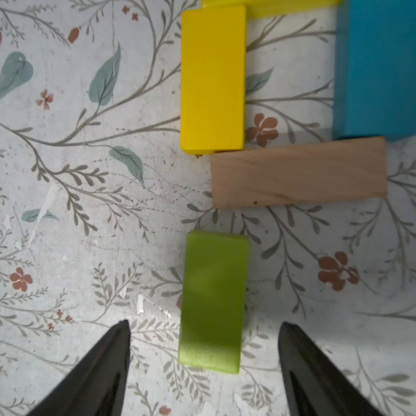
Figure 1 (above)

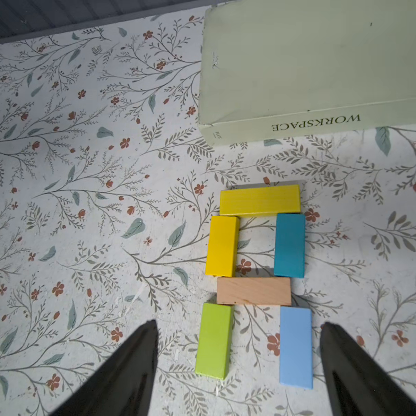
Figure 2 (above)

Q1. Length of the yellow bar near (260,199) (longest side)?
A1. About 3.5 in

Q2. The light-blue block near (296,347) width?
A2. About 1.1 in

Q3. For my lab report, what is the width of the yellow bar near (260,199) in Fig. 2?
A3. About 1.2 in

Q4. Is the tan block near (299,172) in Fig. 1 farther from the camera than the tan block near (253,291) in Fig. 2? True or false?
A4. False

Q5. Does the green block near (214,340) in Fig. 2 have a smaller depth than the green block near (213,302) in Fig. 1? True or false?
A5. False

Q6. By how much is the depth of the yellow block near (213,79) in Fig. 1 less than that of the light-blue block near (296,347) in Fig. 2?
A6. 4.2 in

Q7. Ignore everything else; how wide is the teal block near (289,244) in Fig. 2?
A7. About 1.2 in

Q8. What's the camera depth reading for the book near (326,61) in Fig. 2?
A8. About 10.2 in

